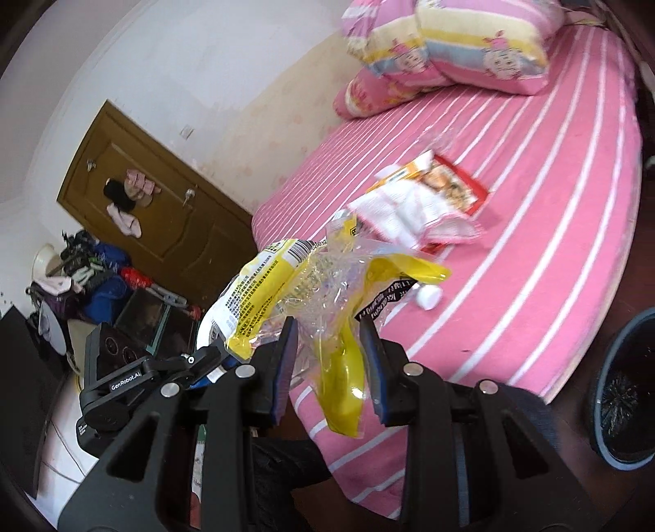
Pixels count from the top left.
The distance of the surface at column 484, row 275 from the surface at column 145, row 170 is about 200 centimetres.
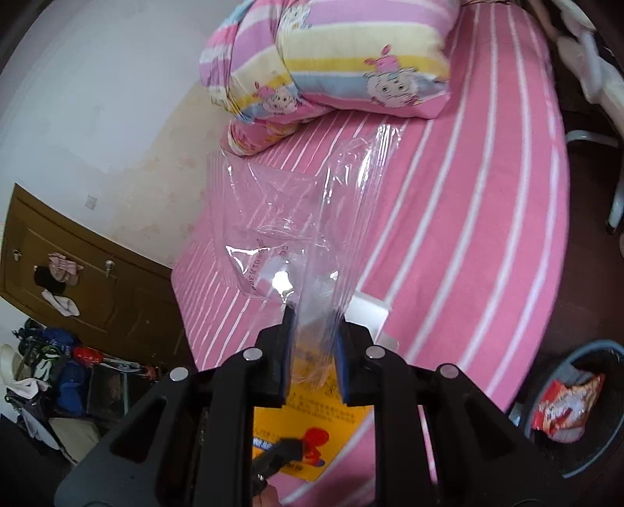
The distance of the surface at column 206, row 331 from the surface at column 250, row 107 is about 75 centimetres.
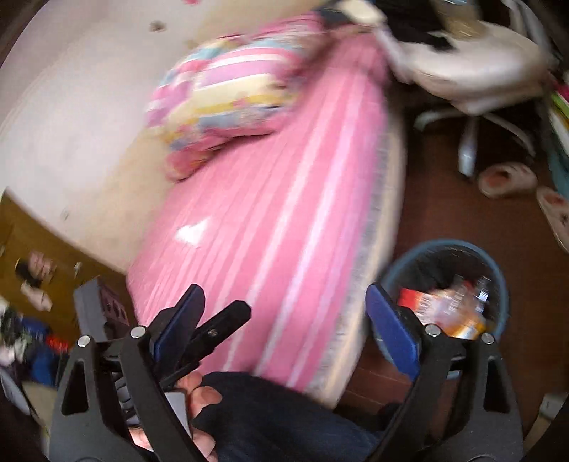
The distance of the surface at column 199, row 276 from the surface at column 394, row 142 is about 73 centimetres.
